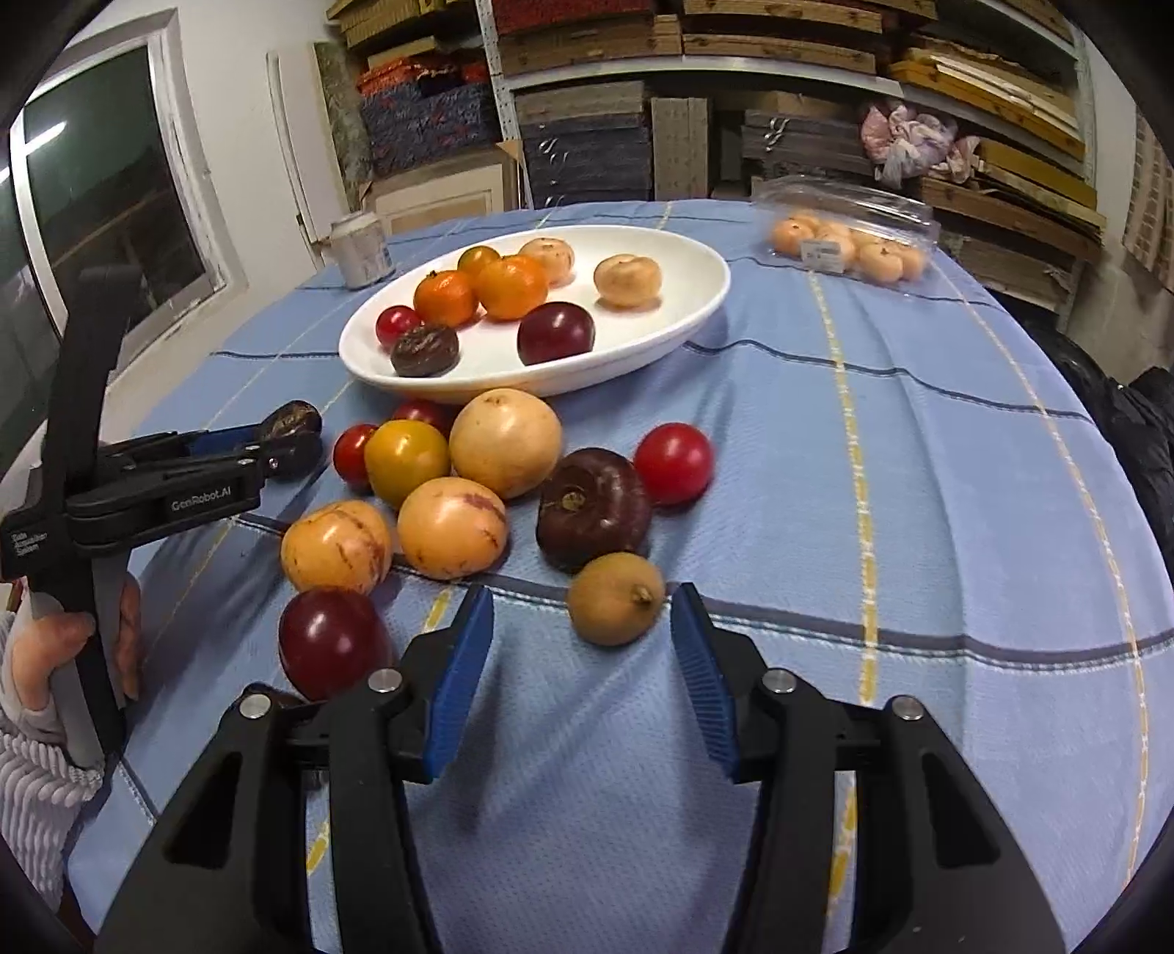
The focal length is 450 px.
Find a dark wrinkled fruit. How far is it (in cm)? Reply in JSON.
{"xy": [593, 511], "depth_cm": 14.6}
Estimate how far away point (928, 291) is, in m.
0.29
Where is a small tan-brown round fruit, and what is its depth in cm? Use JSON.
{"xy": [625, 279], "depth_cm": 25.8}
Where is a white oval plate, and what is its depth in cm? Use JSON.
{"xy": [629, 346], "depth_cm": 18.7}
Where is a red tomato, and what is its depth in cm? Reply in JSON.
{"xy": [674, 459], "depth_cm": 15.6}
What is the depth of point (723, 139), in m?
1.05
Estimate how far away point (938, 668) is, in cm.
10.4
